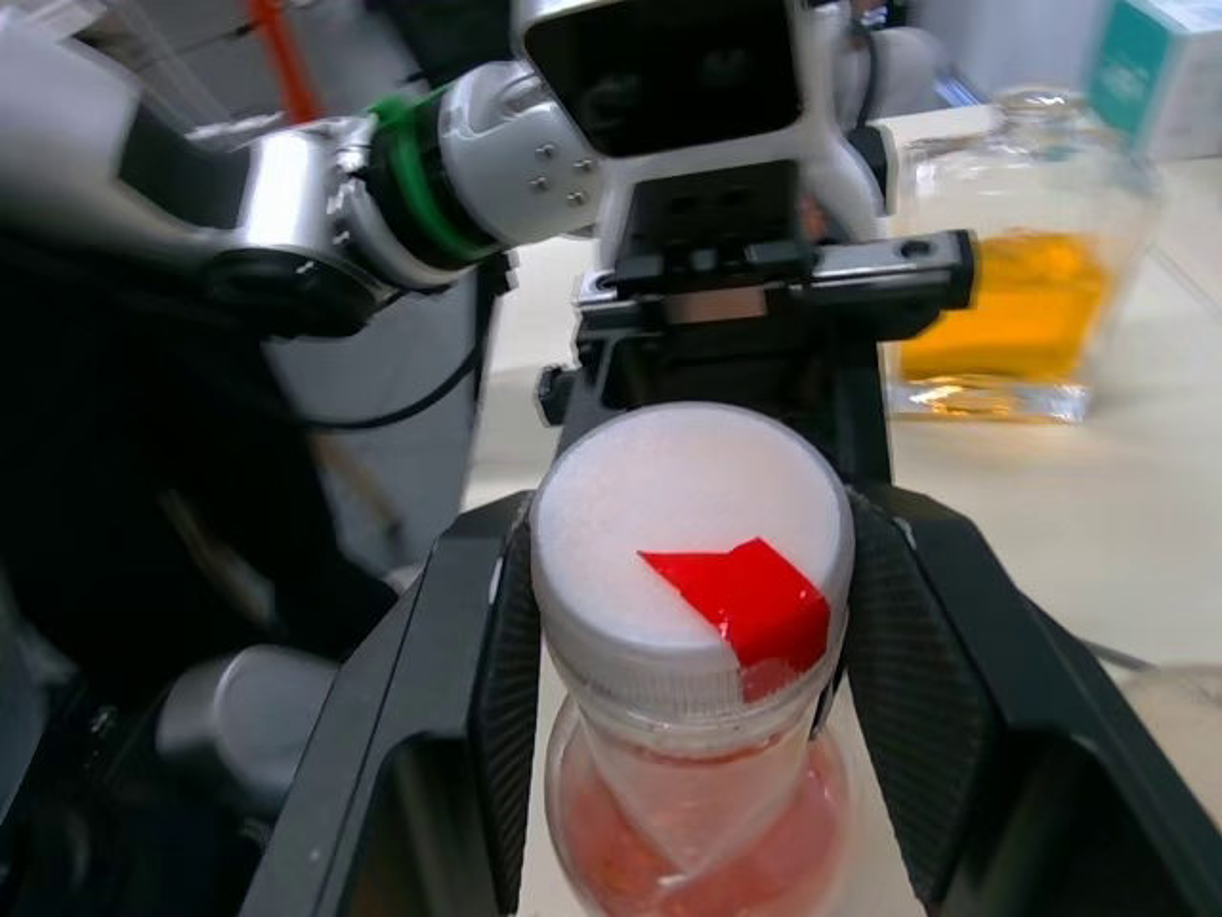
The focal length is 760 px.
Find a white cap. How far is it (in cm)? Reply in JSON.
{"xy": [673, 478], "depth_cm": 8.8}
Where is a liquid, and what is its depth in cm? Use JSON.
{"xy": [1024, 333], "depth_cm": 31.9}
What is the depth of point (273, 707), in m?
0.414
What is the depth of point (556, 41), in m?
0.114
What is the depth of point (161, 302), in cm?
28.2
